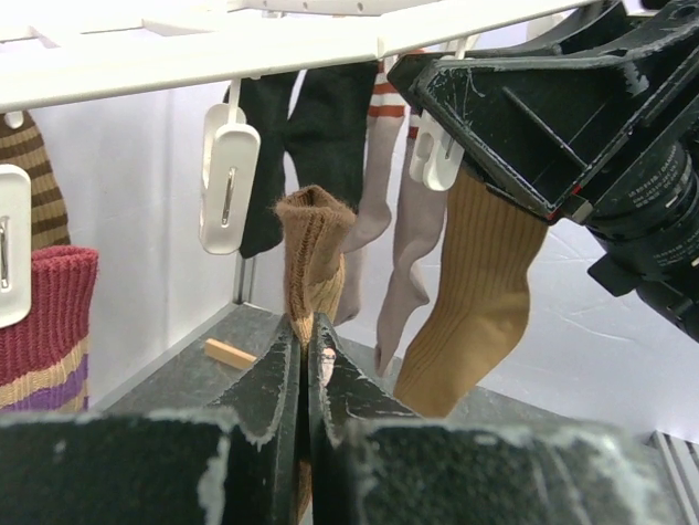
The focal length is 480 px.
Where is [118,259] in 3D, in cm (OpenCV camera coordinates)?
(-28.8, -0.4, 57.2)

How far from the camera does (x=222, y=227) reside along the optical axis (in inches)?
6.98

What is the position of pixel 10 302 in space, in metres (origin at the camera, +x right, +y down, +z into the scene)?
(-0.106, 0.012, 0.141)

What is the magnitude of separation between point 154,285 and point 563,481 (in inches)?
27.15

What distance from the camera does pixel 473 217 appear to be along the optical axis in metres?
0.28

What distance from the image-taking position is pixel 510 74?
19.6cm

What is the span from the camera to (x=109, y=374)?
606mm

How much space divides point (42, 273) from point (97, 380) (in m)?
0.51

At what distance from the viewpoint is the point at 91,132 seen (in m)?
0.48

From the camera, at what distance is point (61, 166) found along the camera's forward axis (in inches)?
17.93

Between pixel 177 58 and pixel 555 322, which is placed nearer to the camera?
pixel 177 58

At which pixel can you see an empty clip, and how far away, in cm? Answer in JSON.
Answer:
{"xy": [229, 185], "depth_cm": 17.1}

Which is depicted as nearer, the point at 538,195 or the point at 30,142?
the point at 538,195

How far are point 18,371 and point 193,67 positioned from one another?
0.12 m

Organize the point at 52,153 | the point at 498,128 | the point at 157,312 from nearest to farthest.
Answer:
the point at 498,128 → the point at 52,153 → the point at 157,312

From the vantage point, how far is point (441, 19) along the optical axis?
0.18m

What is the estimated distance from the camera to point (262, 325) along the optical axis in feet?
2.74
